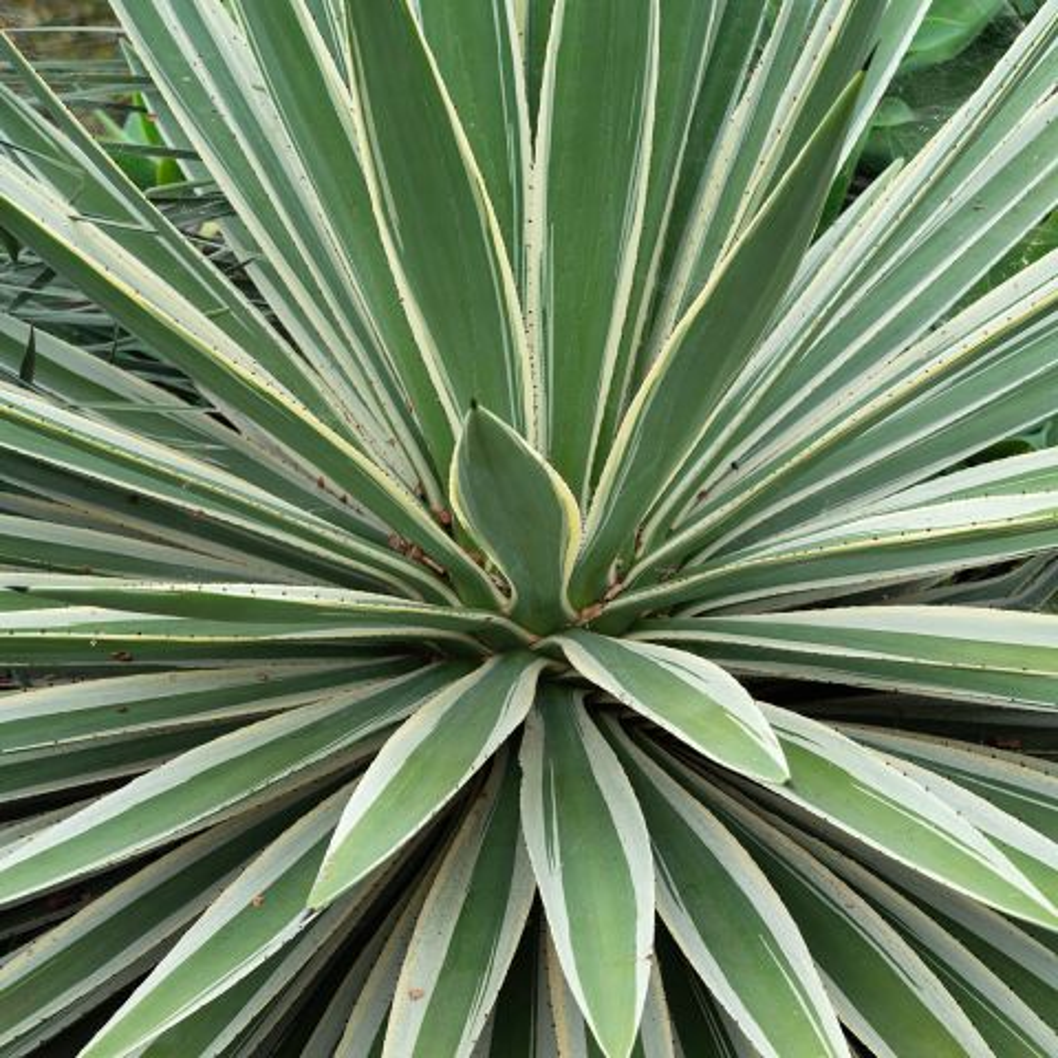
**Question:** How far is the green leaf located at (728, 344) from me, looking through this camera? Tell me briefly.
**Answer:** I'd estimate 1.65 meters.

